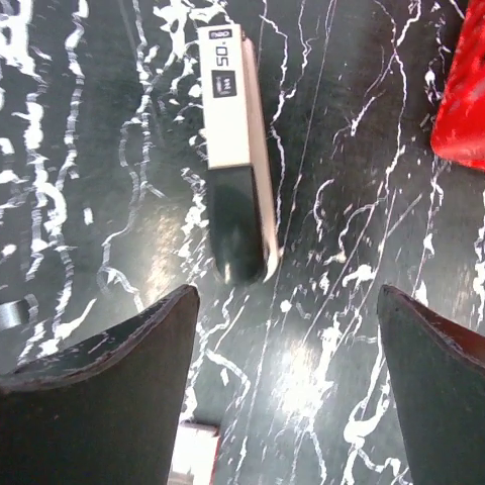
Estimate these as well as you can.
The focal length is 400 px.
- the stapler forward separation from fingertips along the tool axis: 9.0 cm
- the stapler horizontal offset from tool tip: 2.7 cm to the left
